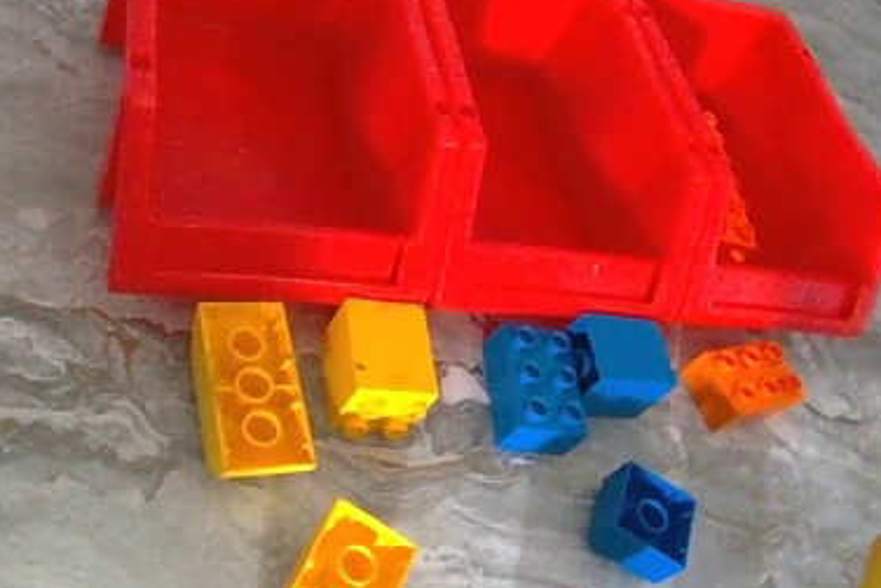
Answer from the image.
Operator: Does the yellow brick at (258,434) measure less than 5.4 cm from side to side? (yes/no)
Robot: yes
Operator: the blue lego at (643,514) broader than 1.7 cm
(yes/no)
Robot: yes
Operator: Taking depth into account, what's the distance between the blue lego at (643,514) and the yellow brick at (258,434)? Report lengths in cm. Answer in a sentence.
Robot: The direct distance between the blue lego at (643,514) and the yellow brick at (258,434) works out to 15.5 cm.
